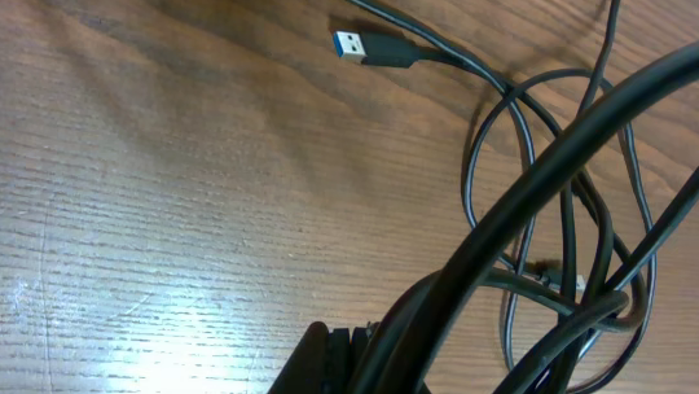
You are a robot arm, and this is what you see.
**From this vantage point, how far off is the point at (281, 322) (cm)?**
21.4 cm

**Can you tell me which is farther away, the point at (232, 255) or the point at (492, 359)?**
The point at (492, 359)

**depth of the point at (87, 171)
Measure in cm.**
16.8 cm

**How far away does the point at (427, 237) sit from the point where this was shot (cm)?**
23.8 cm

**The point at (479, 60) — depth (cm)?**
22.5 cm

